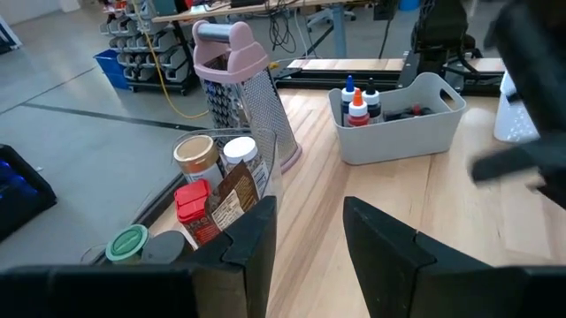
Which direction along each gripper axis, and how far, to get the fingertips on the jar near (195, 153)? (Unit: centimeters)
Move the gripper 13 cm left, 7 cm down and 28 cm forward.
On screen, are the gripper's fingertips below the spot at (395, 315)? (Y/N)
N.
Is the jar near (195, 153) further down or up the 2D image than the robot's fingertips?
In the 2D image, the jar near (195, 153) appears further up.
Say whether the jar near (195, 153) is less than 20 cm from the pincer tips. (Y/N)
N
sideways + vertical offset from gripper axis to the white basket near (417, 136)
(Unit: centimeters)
You'd move 19 cm right and 6 cm down.
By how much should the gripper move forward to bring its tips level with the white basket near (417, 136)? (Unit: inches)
13 in or so.
